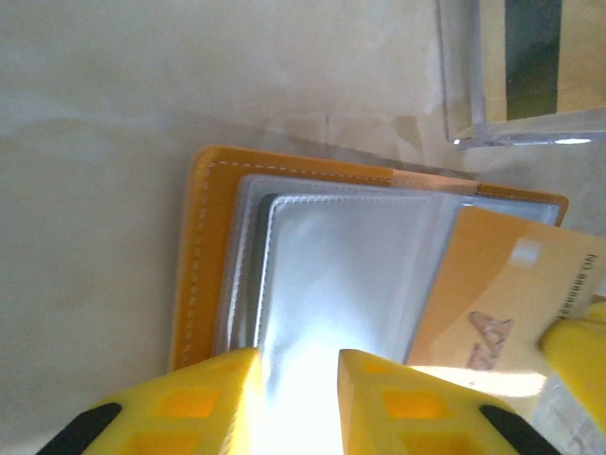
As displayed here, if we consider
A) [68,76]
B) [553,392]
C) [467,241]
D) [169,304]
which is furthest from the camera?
[553,392]

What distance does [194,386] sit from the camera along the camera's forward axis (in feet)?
0.232

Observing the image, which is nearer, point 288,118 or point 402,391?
point 402,391

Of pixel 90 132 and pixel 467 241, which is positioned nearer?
pixel 90 132

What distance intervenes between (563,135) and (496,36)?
3.5 cm

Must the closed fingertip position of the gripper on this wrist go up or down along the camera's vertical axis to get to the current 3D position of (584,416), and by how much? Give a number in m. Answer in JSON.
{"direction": "down", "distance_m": 0.106}

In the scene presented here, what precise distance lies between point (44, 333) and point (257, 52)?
0.249 feet

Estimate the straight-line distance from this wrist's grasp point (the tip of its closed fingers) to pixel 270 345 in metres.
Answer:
0.011

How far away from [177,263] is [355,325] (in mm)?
59

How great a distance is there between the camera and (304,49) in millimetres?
89

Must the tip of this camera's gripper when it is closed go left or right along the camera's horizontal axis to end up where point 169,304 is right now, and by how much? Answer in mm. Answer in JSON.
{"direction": "left", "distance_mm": 32}

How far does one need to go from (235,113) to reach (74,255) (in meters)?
0.046

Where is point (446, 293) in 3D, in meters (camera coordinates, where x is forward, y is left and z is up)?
(0.130, -0.052, -0.022)

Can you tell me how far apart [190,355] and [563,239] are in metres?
0.119

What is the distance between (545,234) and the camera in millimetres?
119

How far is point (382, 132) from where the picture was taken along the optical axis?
0.352 feet

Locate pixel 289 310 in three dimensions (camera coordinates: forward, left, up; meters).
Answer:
(0.100, 0.002, -0.021)

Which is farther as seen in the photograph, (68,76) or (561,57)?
(561,57)

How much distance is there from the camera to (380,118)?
0.105 metres

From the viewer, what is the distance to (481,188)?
0.132m

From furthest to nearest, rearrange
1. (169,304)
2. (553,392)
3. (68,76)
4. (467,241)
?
(553,392), (467,241), (169,304), (68,76)

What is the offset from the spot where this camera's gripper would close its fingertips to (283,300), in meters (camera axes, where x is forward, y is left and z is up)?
(0.005, 0.004, 0.016)

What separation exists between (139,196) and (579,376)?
14.4 centimetres

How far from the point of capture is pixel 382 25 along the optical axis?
0.097 m

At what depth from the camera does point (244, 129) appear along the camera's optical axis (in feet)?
0.285

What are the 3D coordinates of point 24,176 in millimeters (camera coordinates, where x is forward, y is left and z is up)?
(68, 51, 10)

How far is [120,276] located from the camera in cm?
8.2
